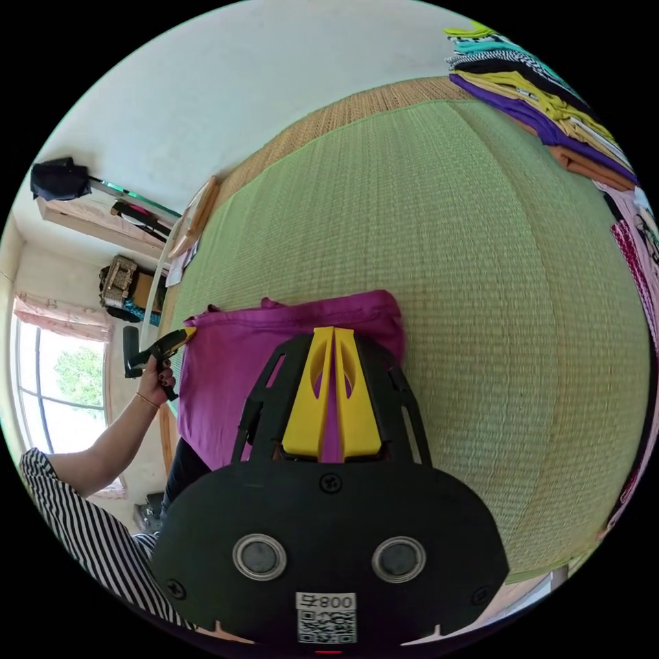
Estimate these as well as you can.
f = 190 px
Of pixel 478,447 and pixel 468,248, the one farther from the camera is pixel 468,248.
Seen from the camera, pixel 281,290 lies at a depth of 11.9 inches.
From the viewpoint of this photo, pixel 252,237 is 15.8 inches away.
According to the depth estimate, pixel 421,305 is 7.2 inches from the camera.
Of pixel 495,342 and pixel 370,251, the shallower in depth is pixel 495,342.
